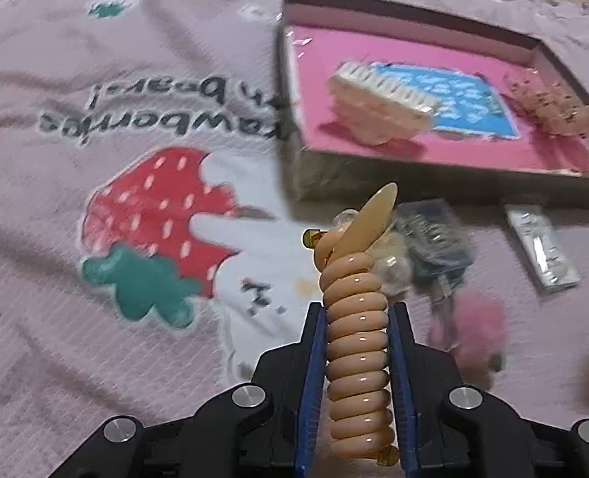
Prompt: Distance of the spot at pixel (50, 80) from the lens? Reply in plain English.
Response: 26.5 cm, roughly.

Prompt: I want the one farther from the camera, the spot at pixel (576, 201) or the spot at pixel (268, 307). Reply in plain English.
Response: The spot at pixel (576, 201) is further.

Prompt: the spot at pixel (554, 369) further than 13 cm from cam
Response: Yes.

